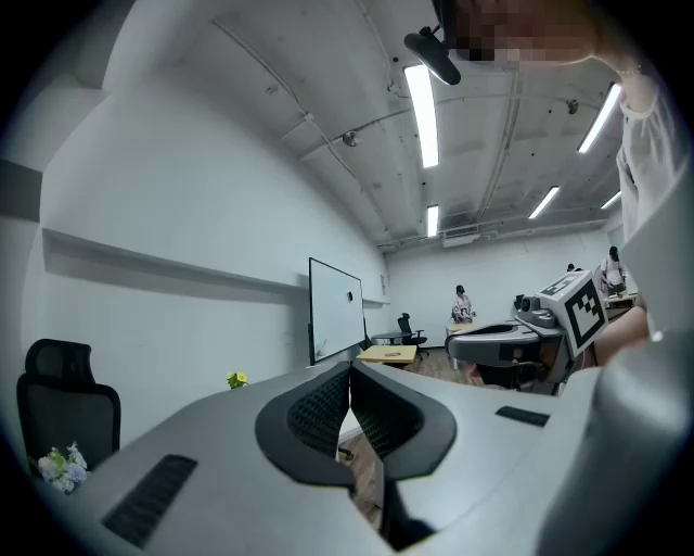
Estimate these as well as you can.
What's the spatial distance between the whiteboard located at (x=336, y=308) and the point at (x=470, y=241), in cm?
About 485.4 centimeters, straight-line.
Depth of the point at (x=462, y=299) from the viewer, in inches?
About 139.2 inches.
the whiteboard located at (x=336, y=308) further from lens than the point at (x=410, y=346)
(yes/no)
No
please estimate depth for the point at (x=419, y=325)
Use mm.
Estimated at 4767 millimeters.
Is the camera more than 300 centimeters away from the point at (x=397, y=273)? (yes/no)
Yes
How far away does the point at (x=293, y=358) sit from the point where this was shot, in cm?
Maybe 142.5 centimeters.
